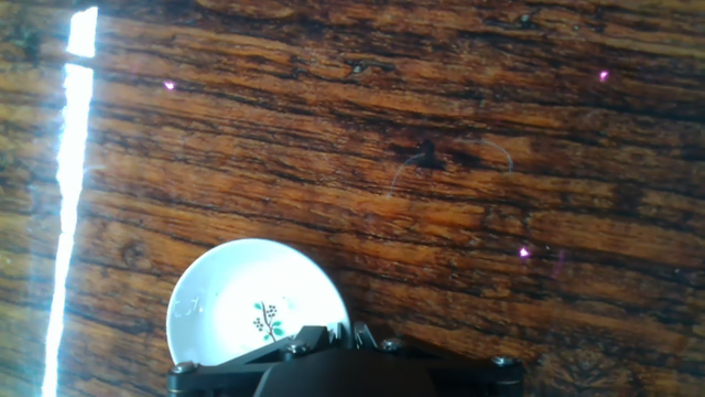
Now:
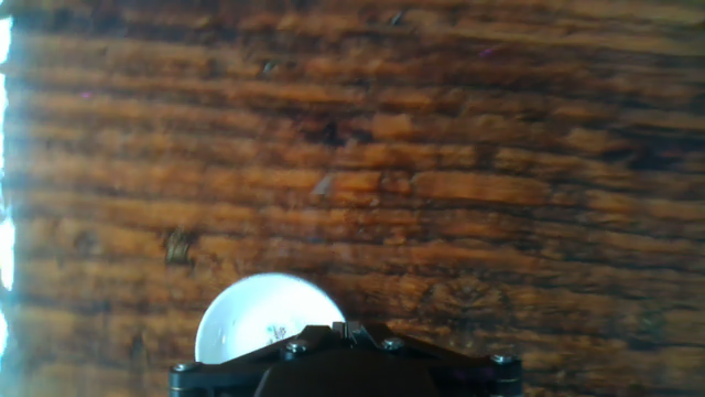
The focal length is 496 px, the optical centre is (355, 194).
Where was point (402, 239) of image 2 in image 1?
[507, 292]
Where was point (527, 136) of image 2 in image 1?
[686, 178]
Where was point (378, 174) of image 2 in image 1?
[482, 208]
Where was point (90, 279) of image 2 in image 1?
[134, 294]
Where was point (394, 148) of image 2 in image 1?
[507, 177]
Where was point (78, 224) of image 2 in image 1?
[126, 232]
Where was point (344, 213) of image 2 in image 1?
[434, 251]
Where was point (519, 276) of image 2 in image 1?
[655, 357]
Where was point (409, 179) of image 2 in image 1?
[522, 218]
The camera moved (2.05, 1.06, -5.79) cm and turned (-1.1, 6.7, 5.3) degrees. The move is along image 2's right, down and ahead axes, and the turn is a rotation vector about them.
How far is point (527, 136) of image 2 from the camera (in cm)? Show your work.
Same point in image 1: (686, 178)
Lens distortion: small
Corrected for the turn = (686, 178) rotated by (1.1, -6.7, -5.3) degrees = (605, 144)
Shift in x = 605 - 527 = 78 px
Pixels from centre = 605 - 355 = 250 px
Depth = (focal length · move right - pixels from centre · move ahead) / shift = (496 · 2.05 - 250 · (-5.79)) / 78 = (1016.8 - (-1447.5)) / 78 = 2464.3 / 78 = 31.6 cm
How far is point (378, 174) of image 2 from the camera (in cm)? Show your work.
Same point in image 1: (482, 208)
Lens distortion: small
Corrected for the turn = (482, 208) rotated by (1.1, -6.7, -5.3) degrees = (422, 189)
Shift in x = 422 - 378 = 44 px
Pixels from centre = 422 - 355 = 67 px
Depth = (focal length · move right - pixels from centre · move ahead) / shift = (496 · 2.05 - 67 · (-5.79)) / 44 = (1016.8 - (-387.93)) / 44 = 1404.73 / 44 = 31.9 cm
